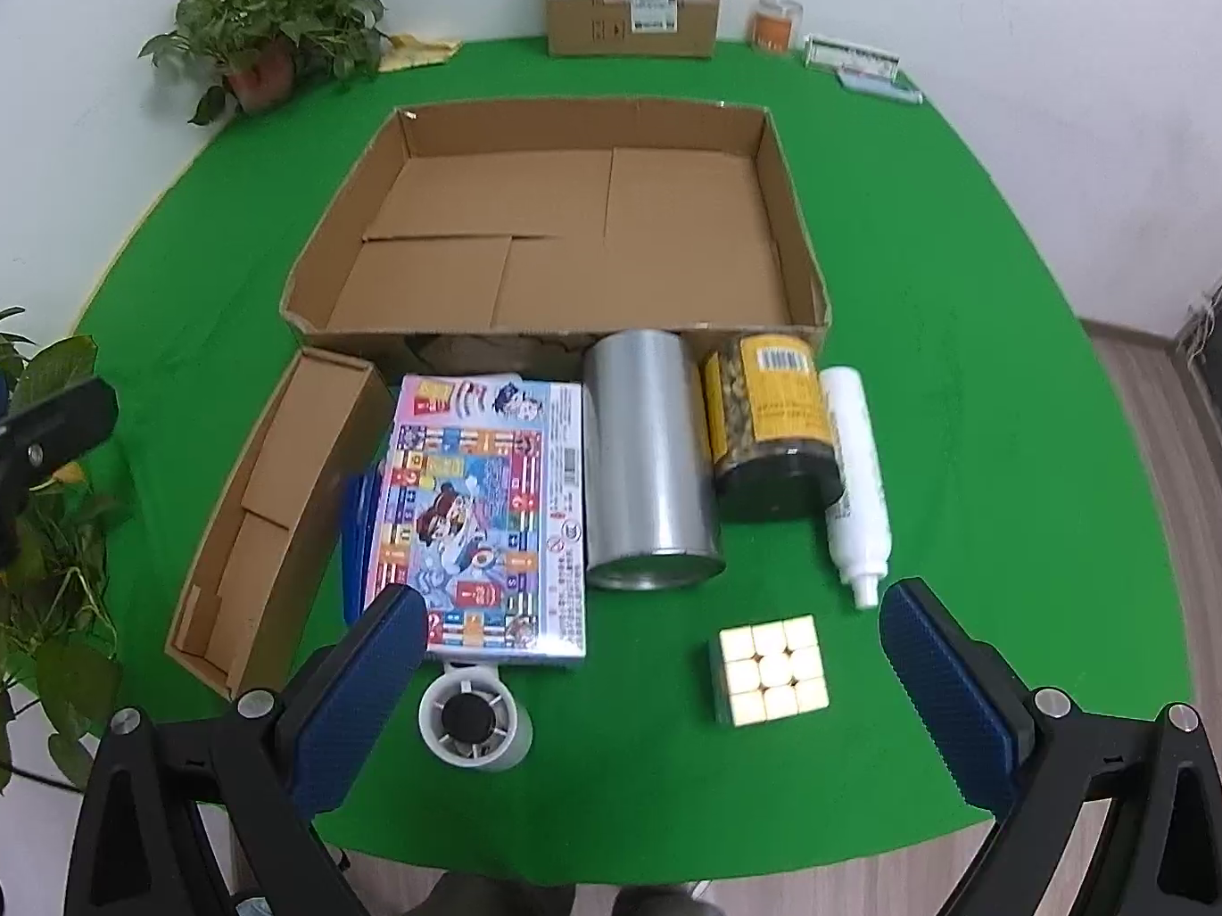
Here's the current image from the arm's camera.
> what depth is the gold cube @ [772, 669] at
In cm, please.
27.4 cm
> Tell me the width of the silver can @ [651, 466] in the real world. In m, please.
0.069 m
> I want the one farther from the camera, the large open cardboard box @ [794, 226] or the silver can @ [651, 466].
the large open cardboard box
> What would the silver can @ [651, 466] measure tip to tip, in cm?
15.7 cm
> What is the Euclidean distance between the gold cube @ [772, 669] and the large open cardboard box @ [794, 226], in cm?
34.8 cm
